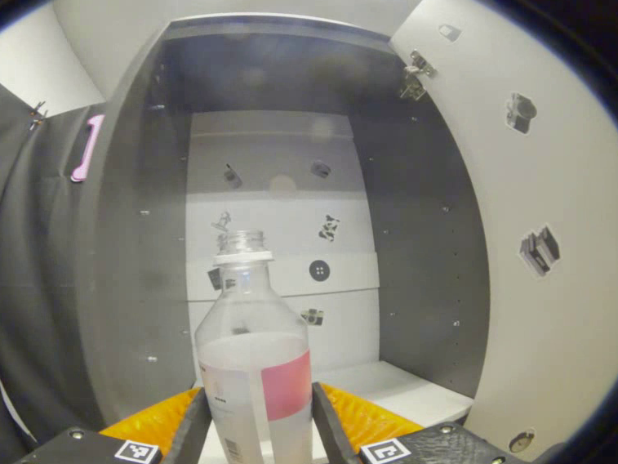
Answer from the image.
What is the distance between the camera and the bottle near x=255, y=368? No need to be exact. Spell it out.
four inches
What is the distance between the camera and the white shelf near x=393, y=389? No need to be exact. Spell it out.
thirteen inches
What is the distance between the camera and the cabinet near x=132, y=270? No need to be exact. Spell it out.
eight inches
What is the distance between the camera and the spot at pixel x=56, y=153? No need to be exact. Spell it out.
twenty-three inches
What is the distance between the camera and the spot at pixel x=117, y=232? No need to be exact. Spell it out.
seven inches
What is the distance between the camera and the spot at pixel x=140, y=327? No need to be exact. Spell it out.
eight inches
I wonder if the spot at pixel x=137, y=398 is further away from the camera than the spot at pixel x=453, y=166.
no
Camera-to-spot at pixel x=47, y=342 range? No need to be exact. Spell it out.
fifteen inches
